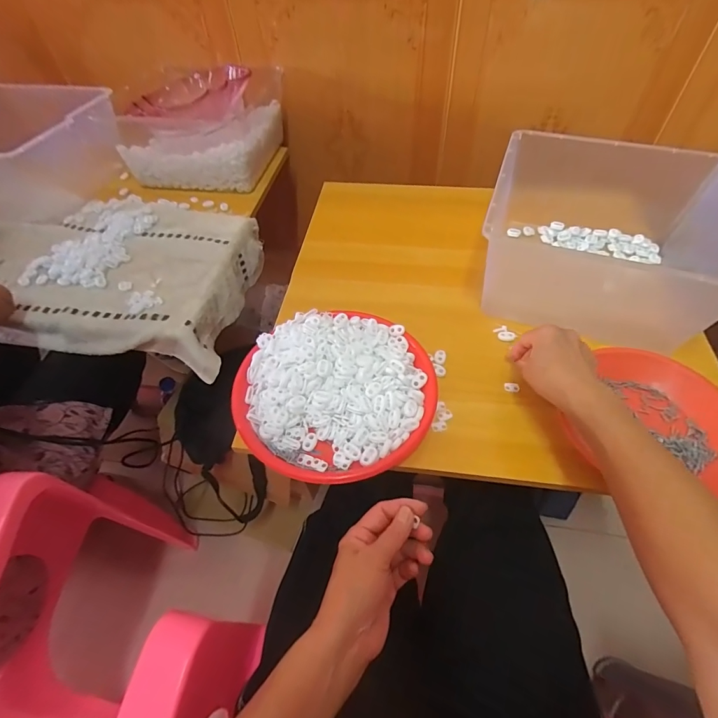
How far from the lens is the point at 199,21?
74.9cm

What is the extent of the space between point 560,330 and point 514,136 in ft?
1.16

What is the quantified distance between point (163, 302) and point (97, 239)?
0.674 ft

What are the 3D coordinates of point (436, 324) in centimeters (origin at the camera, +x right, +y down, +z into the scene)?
(11.3, -5.1, 57.9)

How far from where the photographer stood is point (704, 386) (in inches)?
17.60

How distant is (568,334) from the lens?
1.399 feet

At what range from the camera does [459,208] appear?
3.021 ft

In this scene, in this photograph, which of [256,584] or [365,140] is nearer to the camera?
[256,584]

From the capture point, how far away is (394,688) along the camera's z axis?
0.41m

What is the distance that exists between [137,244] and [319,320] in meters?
0.40

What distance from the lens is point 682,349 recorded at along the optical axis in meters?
0.51

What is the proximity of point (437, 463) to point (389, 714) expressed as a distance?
0.827ft

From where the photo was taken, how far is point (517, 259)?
629mm

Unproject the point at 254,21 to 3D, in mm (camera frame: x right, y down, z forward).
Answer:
(-195, -627, 738)

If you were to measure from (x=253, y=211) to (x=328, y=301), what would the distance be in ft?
0.89

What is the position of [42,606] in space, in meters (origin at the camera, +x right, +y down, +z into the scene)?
(-0.405, 0.317, 0.508)

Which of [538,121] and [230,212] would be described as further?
[538,121]

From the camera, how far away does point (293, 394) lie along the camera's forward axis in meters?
0.46

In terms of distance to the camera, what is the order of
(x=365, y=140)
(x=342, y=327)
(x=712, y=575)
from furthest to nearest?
(x=365, y=140)
(x=342, y=327)
(x=712, y=575)

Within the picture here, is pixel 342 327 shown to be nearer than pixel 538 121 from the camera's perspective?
Yes

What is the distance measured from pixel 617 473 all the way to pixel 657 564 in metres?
0.07

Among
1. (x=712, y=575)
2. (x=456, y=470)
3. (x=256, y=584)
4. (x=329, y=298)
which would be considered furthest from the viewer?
(x=256, y=584)

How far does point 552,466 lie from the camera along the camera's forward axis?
16.80 inches
